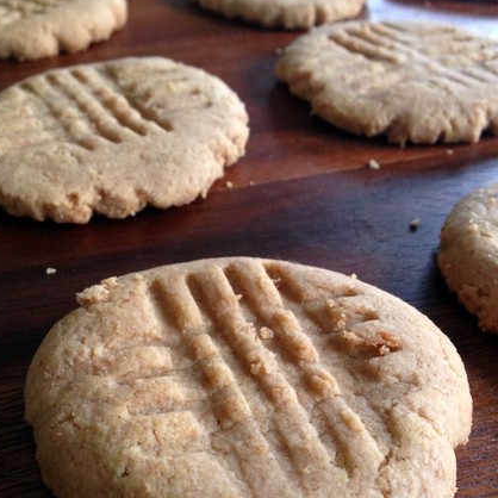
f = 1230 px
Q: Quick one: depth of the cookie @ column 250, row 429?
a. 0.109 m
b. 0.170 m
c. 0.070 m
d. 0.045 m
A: b
